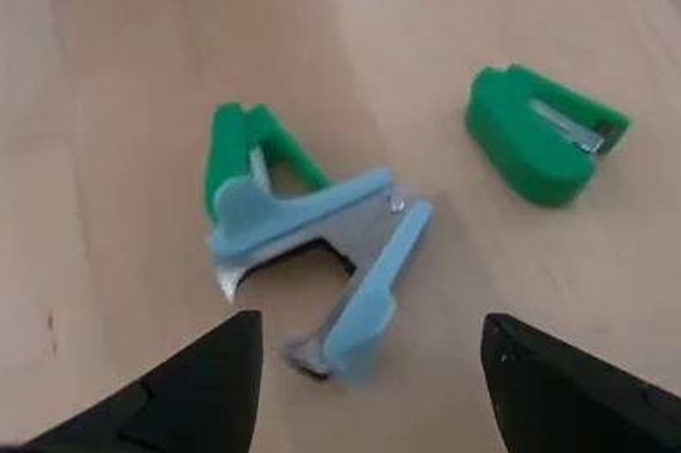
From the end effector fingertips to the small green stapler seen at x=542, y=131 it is 0.07 m.
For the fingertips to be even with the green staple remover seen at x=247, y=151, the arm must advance 0.05 m.
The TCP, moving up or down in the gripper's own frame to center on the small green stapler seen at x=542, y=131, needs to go 0.03 m up.
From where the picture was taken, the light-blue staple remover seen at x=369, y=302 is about 0.13 m away.
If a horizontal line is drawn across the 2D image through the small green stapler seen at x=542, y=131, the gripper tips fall below it.
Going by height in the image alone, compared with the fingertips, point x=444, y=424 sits lower.
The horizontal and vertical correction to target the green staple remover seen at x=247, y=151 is 0.03 m to the left and 0.03 m up.
